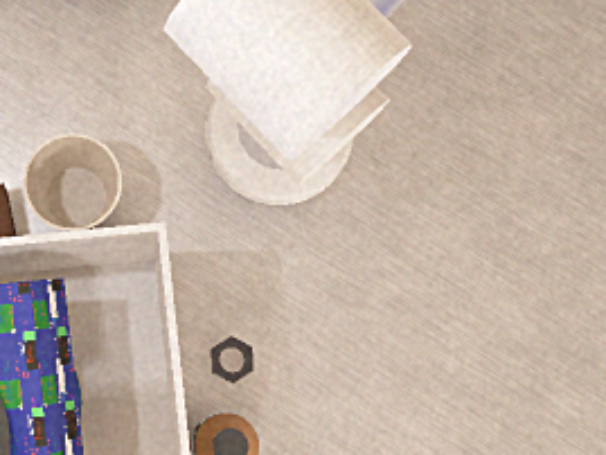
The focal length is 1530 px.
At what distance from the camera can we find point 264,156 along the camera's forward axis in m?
1.435

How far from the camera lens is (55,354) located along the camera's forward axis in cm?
129.6

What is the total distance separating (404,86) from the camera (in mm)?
1539

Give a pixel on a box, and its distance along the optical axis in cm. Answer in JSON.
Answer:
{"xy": [23, 370], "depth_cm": 127.0}

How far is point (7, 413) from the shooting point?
1274 millimetres

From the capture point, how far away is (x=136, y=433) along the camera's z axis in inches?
57.60

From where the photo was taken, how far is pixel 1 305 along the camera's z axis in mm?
1276
